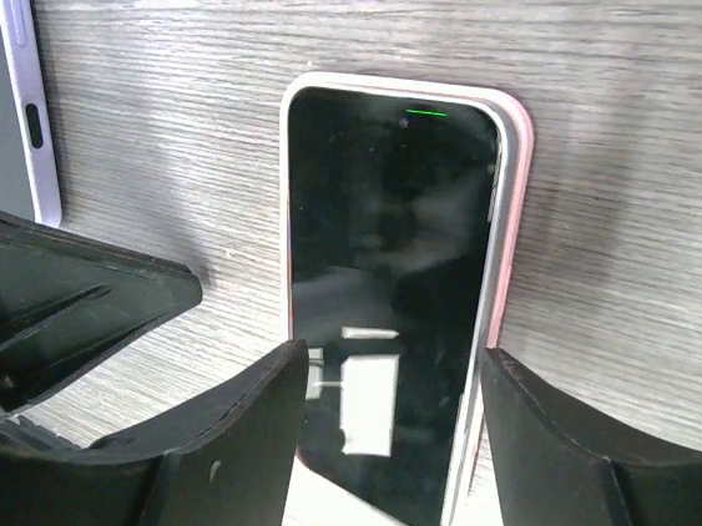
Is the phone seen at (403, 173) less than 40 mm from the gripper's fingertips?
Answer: No.
